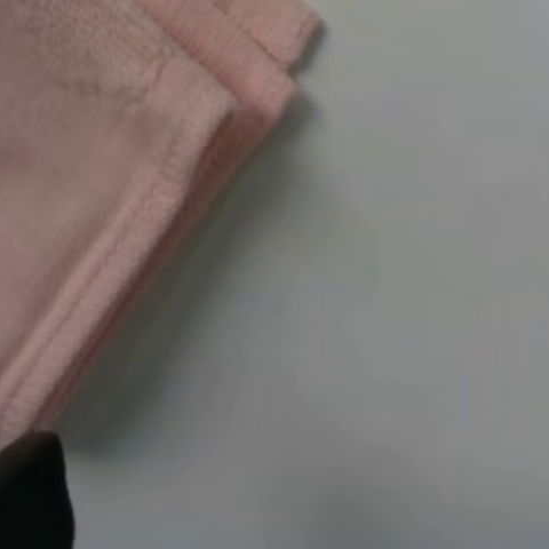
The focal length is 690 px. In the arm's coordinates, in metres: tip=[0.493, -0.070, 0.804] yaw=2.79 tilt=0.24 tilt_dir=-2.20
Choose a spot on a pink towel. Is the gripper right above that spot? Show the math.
Pink towel: pixel (81, 172)
Where the gripper would land: (294, 345)
Gap right in the picture: about -0.049 m
Gap up in the picture: about 0.046 m
Picture right, in the arm's axes = (cos(yaw), sin(yaw)) = (cos(2.79), sin(2.79)) = (-0.939, 0.344)
Picture up, in the arm's axes = (-sin(yaw), cos(yaw)) = (-0.344, -0.939)
Move = gap right * picture right + gap up * picture up = -0.049 * (-0.939, 0.344) + 0.046 * (-0.344, -0.939) = (0.030, -0.060) m
New position = tip + move = (0.493, -0.070) + (0.030, -0.060) = (0.523, -0.130) m
Distance to move = sqrt(0.030^2 + (-0.060)^2) = 0.067 m
Lined up (within 0.02 m)? 0.067 >= 0.02, so no
